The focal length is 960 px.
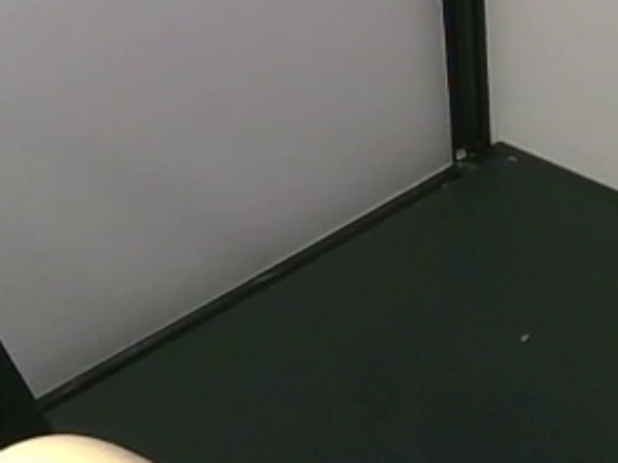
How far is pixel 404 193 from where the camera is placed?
38.14 inches

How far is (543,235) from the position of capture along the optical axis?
822 mm

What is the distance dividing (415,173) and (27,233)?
0.417 m

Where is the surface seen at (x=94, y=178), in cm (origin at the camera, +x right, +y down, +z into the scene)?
(-17.1, -4.3, 74.9)

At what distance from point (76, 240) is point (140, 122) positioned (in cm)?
10.7

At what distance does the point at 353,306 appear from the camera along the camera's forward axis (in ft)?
2.551

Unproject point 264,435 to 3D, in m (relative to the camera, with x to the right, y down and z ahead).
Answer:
(-0.032, 0.137, 0.675)

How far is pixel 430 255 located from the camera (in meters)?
0.820

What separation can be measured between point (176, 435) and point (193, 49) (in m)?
0.296

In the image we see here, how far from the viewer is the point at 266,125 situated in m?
0.837

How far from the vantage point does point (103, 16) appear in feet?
2.277

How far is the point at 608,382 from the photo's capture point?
2.227 ft

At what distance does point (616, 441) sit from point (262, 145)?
14.76 inches

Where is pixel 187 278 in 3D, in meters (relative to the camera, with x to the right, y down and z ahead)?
(-0.109, 0.039, 0.852)

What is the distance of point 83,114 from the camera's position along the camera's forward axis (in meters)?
0.719

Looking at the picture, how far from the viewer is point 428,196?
89.4 centimetres

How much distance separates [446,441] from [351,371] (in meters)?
0.094

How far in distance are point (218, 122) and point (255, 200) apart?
9.3 centimetres
